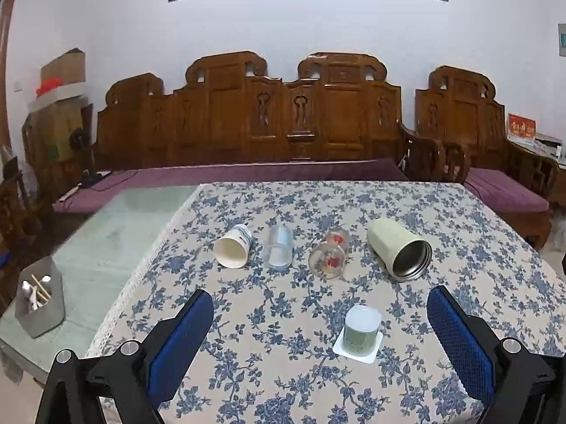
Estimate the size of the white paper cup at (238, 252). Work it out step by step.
Physical span ≈ 7.1 cm
Edges: (224, 234), (247, 262)
Span in the image = sqrt((247 - 224)^2 + (262 - 234)^2) = 36 px
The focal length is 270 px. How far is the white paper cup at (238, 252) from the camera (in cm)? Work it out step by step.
Depth = focal length * physical span / span in the image = 270 * 7.1 / 36 = 53.2 cm
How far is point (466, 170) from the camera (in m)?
1.023
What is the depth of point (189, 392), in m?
0.273
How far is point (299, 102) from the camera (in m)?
1.471
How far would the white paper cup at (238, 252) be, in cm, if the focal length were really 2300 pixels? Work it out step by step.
Depth = focal length * physical span / span in the image = 2300 * 7.1 / 36 = 453.6 cm
